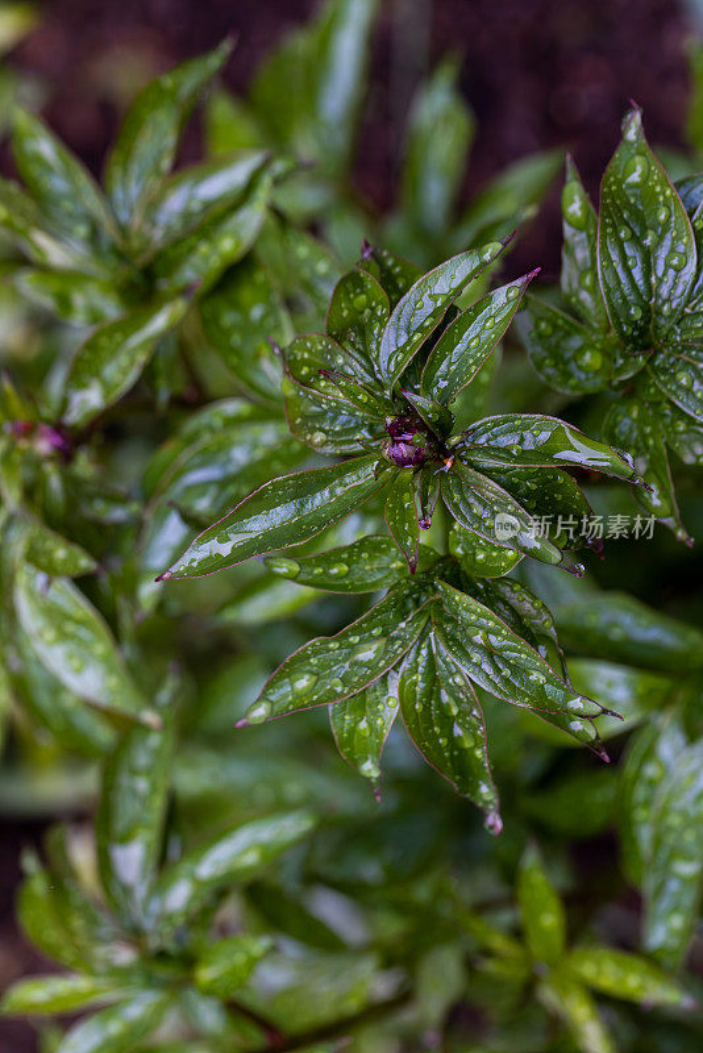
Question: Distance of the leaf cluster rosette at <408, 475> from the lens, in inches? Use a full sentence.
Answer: From the viewpoint of this photo, the leaf cluster rosette at <408, 475> is 20.5 inches away.

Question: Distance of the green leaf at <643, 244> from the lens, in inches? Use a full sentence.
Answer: From the viewpoint of this photo, the green leaf at <643, 244> is 21.1 inches away.

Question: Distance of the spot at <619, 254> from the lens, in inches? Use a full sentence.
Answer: From the viewpoint of this photo, the spot at <619, 254> is 21.1 inches away.

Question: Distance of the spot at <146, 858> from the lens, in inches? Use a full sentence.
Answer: From the viewpoint of this photo, the spot at <146, 858> is 27.7 inches away.

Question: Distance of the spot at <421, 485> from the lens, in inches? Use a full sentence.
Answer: From the viewpoint of this photo, the spot at <421, 485> is 20.2 inches away.

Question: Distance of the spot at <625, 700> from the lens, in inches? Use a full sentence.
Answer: From the viewpoint of this photo, the spot at <625, 700> is 27.1 inches away.

